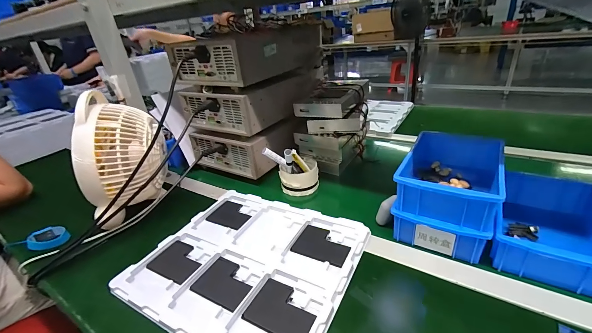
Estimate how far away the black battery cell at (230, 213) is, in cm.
54.6
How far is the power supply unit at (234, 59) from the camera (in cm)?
66.6
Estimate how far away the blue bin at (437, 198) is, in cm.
44.6
